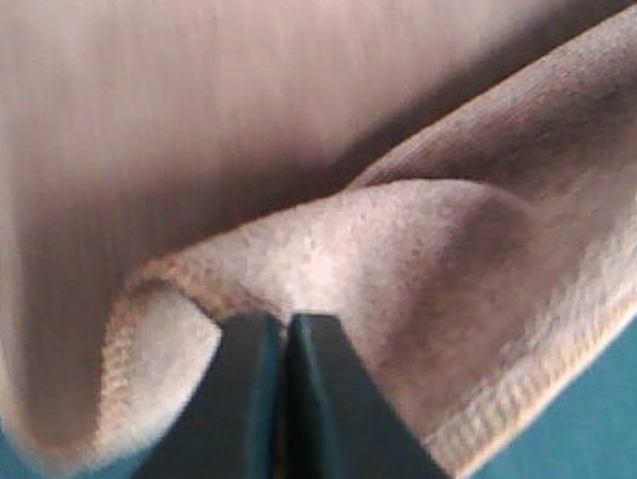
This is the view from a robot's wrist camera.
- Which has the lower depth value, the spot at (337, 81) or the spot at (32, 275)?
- The spot at (32, 275).
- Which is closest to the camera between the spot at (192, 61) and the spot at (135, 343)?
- The spot at (135, 343).
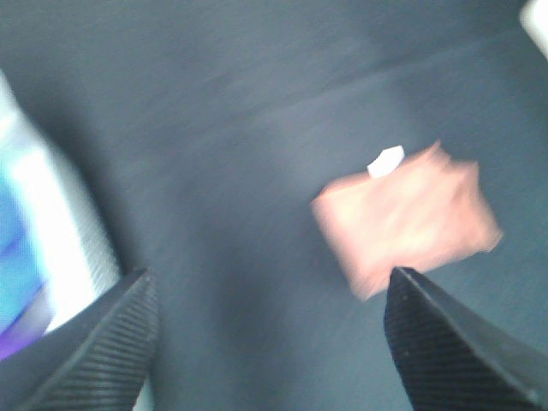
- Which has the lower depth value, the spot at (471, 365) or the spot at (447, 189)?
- The spot at (471, 365).
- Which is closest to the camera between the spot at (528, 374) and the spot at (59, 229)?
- The spot at (528, 374).
